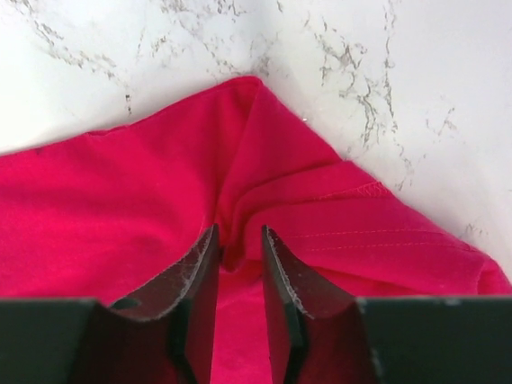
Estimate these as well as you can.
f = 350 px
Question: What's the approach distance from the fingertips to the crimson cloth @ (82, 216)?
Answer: 0.023 metres.

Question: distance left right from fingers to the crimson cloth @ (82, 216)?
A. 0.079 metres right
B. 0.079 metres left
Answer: B

